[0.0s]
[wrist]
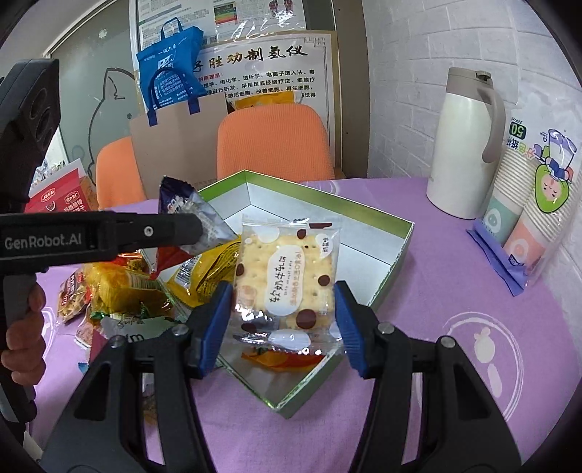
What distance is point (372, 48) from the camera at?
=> About 0.612 metres.
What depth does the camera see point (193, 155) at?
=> About 0.735 metres.
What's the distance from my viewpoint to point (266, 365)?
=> About 0.153 metres.
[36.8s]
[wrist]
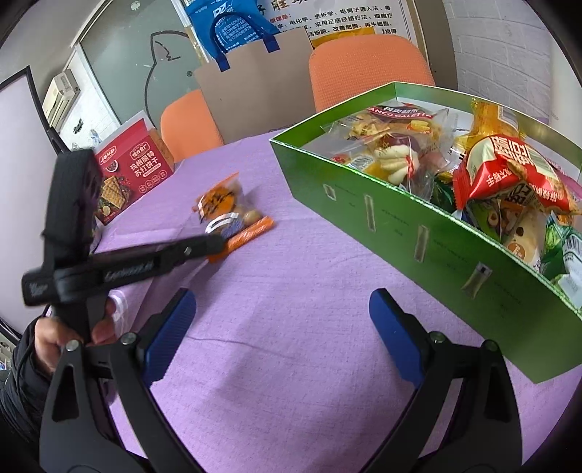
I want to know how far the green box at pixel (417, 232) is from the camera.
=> About 0.092 metres.
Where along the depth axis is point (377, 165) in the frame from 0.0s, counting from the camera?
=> About 0.864 metres.
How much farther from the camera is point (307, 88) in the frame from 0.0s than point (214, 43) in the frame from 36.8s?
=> 0.255 metres.
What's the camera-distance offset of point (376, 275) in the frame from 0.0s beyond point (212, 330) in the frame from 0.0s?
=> About 0.151 metres.
